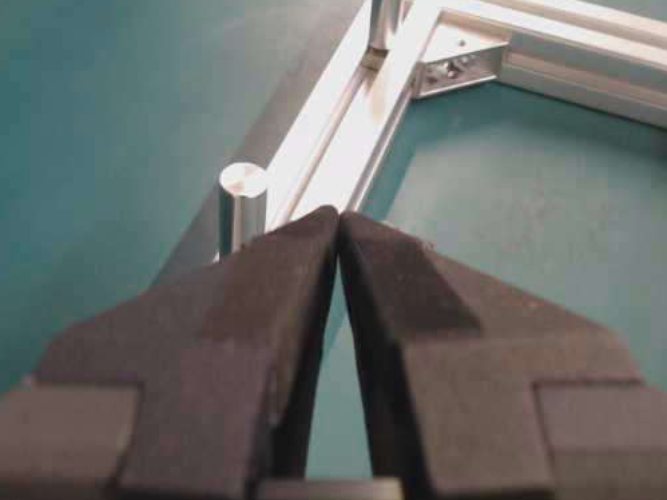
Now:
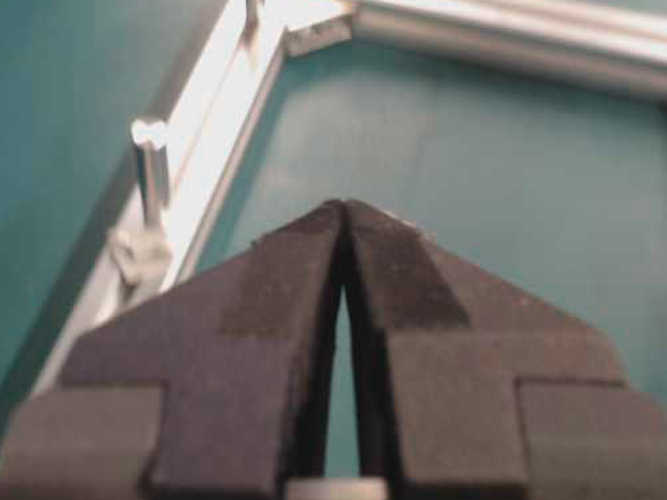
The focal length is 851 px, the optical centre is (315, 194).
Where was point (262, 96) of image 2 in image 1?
[384, 146]
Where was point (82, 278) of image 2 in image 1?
hidden
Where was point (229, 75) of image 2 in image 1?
[345, 115]
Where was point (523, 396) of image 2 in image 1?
on the gripper
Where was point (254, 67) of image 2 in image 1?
[377, 108]
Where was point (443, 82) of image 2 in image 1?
[613, 145]
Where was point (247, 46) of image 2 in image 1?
[370, 80]
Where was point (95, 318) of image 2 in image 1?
hidden
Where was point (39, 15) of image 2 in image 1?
[114, 30]
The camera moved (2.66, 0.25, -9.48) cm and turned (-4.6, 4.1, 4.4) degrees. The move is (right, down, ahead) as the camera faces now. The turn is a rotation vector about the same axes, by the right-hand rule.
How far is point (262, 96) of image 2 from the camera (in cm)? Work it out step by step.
Same point in image 1: (384, 146)
Lens distortion: small
With the camera's turn undone = (384, 146) rotated by (4.6, -4.1, -4.4) degrees = (317, 74)
Parallax in x = 317 - 262 = 55 px
Pixels from centre = 317 - 315 = 2 px
Depth = (focal length * move right - pixels from centre * move ahead) / parallax = (851 * 2.66 - 2 * (-9.48)) / 55 = (2263.66 - (-18.96)) / 55 = 2282.62 / 55 = 41.5 cm
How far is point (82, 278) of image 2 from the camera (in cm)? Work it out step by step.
Same point in image 1: hidden, so can't triangulate
Depth by eye: about 36.0 cm
